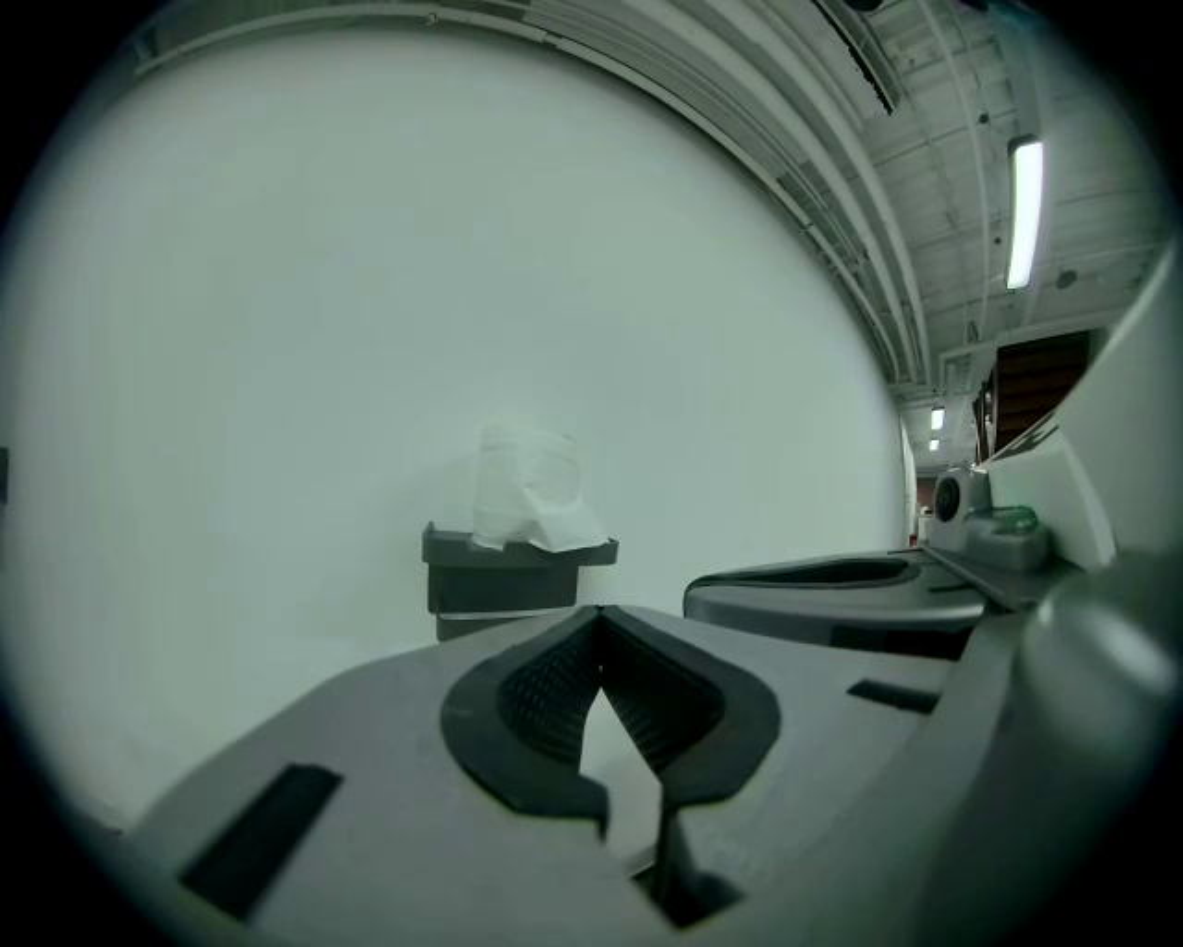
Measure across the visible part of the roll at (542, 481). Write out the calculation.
True size ≈ 9.6 cm
Opposite edges: (539, 547), (546, 427)
Apparent size = √((546 - 539)² + (547 - 427)²) = 120 px
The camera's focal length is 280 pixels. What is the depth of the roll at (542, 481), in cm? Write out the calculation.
Distance from the camera = focal length · true size / apparent size = 280 · 9.6 / 120 = 22.4 cm
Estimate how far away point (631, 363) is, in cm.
38.3
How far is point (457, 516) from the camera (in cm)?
27.1
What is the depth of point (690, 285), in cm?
46.1
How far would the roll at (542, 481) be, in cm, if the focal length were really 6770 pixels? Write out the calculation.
Distance from the camera = focal length · true size / apparent size = 6770 · 9.6 / 120 = 541.6 cm
